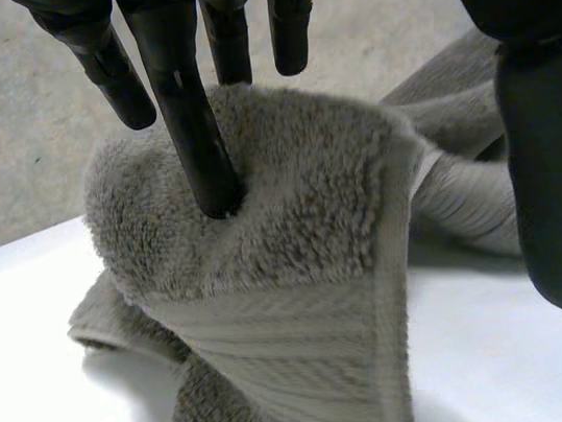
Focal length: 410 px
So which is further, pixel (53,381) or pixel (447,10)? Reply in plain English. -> Comparing pixel (447,10) and pixel (53,381), the more distant object is pixel (447,10).
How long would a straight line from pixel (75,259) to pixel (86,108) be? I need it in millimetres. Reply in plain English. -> In the real scene, pixel (75,259) and pixel (86,108) are separated by 291 mm, point to point.
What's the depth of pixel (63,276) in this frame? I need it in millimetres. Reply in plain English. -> From the viewpoint of this photo, pixel (63,276) is 410 mm away.
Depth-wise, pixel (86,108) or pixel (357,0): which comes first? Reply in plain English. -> Between pixel (357,0) and pixel (86,108), the nearer to the camera turns out to be pixel (86,108).
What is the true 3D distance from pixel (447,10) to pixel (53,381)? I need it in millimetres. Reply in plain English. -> The 3D distance between pixel (447,10) and pixel (53,381) comes to 981 mm.
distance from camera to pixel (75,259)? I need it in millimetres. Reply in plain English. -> Pixel (75,259) is at a depth of 448 mm.
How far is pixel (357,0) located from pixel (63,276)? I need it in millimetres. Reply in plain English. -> The 3D distance between pixel (357,0) and pixel (63,276) comes to 706 mm.
